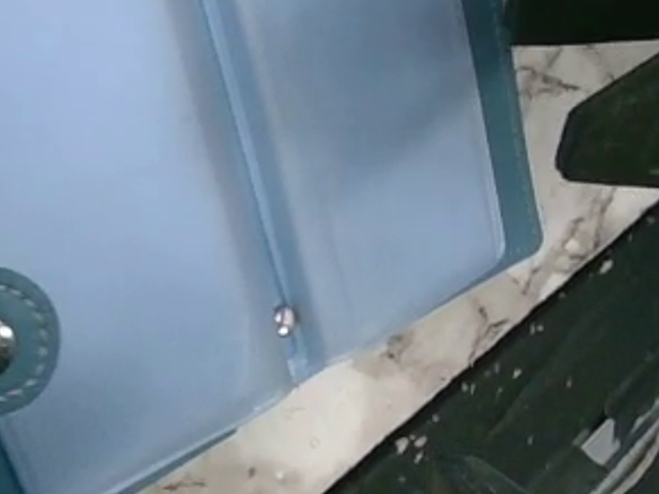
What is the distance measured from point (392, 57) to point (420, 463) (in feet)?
0.331

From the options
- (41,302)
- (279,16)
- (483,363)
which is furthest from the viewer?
(483,363)

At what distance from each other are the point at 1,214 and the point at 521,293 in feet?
0.503

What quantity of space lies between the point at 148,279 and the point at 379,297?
0.060 meters

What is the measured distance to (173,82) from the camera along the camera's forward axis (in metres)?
0.182

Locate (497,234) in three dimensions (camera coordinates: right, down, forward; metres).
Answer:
(0.040, -0.002, 0.245)

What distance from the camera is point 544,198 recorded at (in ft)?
0.895

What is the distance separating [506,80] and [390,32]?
38 millimetres

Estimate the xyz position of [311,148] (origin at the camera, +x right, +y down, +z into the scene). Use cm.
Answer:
(-0.4, -2.0, 20.5)

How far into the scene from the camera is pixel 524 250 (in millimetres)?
252

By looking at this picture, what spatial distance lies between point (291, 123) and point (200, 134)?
0.87 inches

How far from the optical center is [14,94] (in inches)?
6.29

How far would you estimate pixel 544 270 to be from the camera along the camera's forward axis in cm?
27.6

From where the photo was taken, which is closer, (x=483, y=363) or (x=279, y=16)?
(x=279, y=16)

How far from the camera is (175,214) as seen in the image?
183 millimetres

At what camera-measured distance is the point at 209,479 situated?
0.667 feet

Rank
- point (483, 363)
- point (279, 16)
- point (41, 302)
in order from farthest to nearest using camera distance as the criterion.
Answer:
point (483, 363), point (279, 16), point (41, 302)

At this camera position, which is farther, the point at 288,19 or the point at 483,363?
the point at 483,363

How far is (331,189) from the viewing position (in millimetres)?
210

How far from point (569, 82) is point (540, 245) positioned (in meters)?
0.049

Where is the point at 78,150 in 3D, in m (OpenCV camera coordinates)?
(-0.043, -0.016, 0.168)

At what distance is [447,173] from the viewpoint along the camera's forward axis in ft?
0.761
